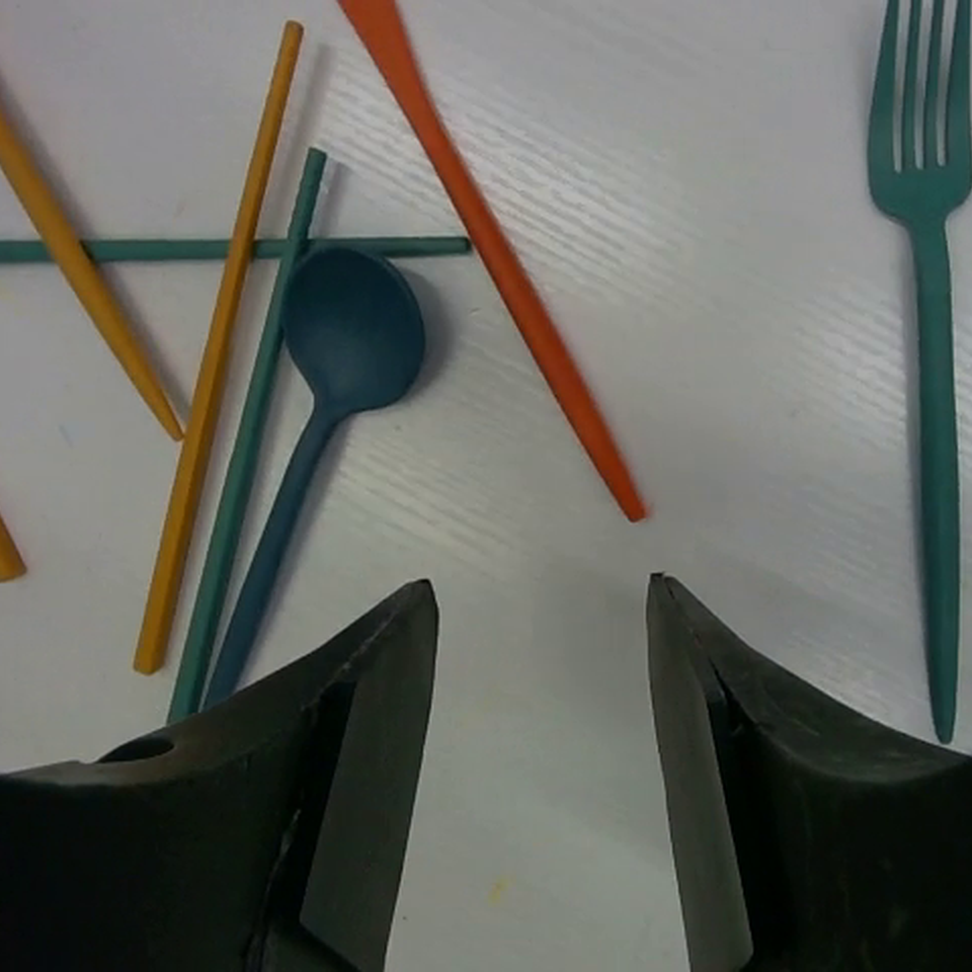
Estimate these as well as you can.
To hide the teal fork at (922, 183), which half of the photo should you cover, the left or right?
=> Right.
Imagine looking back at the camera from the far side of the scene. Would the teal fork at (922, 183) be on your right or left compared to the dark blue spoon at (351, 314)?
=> Left.
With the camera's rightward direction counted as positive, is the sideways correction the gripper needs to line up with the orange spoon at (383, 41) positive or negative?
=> Negative.
